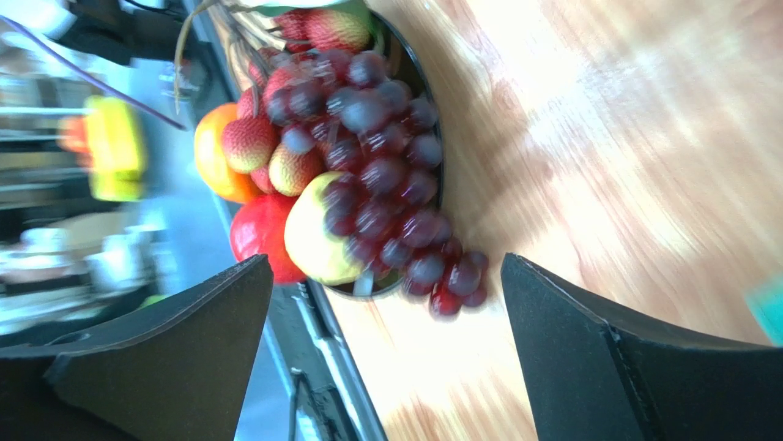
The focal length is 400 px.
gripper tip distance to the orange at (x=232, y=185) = 8.4 in.
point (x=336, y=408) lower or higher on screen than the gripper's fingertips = Lower.
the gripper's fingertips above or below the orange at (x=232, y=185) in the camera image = Below.
